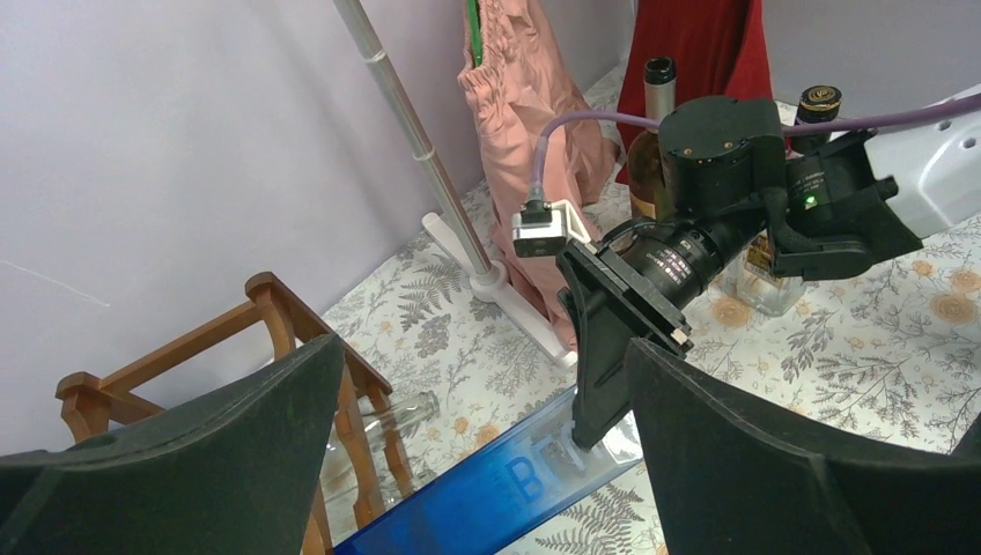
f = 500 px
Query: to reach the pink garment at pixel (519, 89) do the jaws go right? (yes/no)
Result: Yes
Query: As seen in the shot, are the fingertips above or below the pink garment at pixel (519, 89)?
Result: The fingertips appear below the pink garment at pixel (519, 89) in the shot.
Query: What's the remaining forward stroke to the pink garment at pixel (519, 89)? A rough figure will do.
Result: About 35 cm, forward only.
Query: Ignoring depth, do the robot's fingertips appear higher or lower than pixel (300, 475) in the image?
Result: The robot's fingertips are higher in the image.
